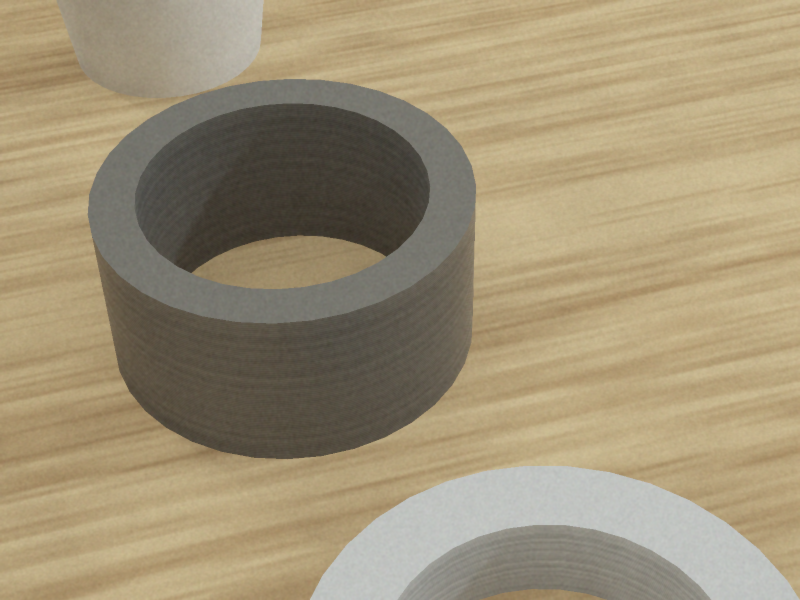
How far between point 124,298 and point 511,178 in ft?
0.480

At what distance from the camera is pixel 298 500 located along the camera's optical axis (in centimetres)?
37.0

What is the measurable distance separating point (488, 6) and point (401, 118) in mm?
145

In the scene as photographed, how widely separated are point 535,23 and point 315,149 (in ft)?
0.456

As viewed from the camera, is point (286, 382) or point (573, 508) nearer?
point (573, 508)

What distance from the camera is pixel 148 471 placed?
37.8cm

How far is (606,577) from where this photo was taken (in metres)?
0.342

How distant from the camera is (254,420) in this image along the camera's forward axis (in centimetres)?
37.1

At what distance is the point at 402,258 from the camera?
0.363 m

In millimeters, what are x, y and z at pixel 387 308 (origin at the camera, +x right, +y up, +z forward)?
(-3, -2, 355)

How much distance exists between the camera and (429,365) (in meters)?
0.381

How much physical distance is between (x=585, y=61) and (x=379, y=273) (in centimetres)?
18.1

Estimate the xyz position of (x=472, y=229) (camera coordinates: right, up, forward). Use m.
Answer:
(0.018, 0.018, 0.379)

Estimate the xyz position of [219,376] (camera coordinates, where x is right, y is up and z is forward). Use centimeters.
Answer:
(-4.4, -1.9, 36.2)

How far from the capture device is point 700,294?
1.388 feet

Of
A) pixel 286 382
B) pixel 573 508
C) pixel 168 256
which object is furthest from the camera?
pixel 168 256

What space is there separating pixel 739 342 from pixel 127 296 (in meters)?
0.166

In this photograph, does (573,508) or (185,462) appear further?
(185,462)

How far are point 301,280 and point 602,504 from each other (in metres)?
0.130

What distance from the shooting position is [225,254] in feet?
1.439

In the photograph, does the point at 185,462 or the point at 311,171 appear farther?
the point at 311,171

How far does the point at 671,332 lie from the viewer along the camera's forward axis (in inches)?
16.22

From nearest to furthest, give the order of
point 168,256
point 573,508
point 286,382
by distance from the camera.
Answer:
1. point 573,508
2. point 286,382
3. point 168,256
